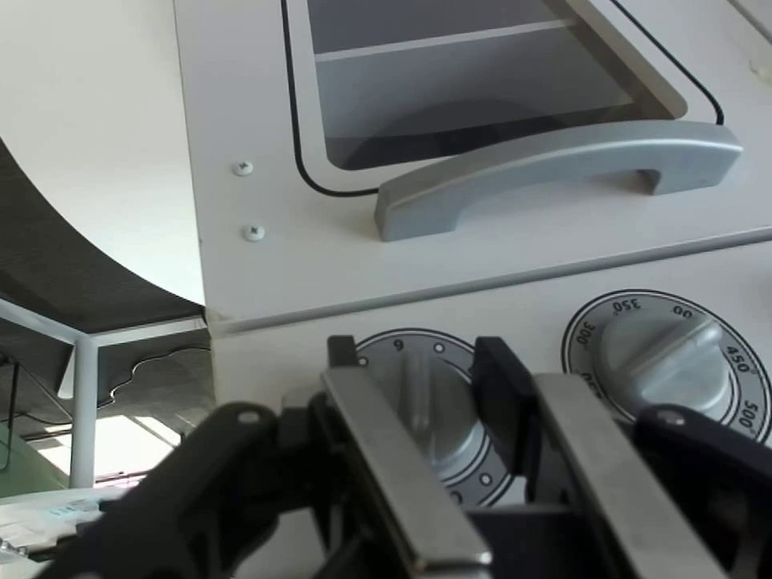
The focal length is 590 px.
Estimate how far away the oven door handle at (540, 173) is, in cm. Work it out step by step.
Actual size ≈ 12.4 cm
Endpoints: (376, 202), (737, 140)
Size in pixels = √((737 − 376)² + (202 − 140)²) = 366 px
Distance = focal length × actual size / size in pixels = 590 × 12.4 / 366 = 20.0 cm
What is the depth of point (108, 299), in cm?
206.7
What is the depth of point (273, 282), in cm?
19.8
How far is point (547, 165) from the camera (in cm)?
18.9
